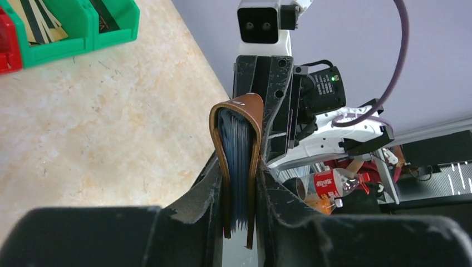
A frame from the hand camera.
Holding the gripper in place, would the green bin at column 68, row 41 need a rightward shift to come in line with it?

Yes

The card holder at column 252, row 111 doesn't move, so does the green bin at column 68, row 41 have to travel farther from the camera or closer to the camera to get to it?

Closer

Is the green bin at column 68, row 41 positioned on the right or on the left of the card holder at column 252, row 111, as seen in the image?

Left

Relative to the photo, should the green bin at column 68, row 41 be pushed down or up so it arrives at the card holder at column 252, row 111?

Down

